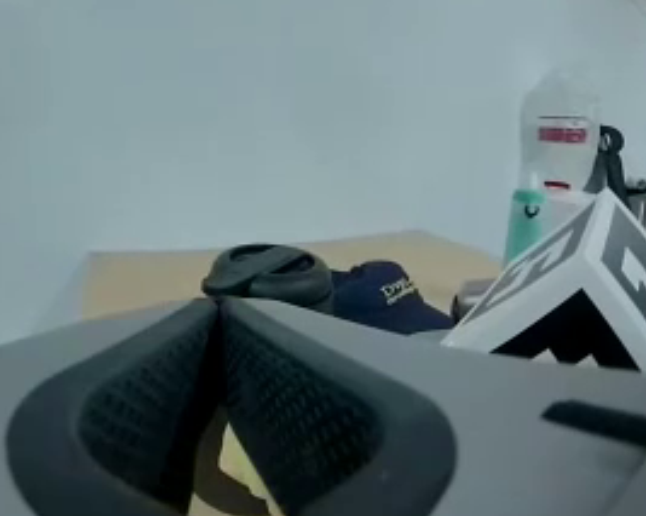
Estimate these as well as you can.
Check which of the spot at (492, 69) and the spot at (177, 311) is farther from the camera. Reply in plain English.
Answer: The spot at (492, 69), by depth.
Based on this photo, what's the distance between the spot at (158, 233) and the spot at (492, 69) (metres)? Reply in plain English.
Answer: About 1.447 m apart.
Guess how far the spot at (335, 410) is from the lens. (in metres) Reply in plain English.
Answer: Approximately 0.081 m.
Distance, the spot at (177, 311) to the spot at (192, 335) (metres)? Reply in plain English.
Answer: 0.009 m or so.
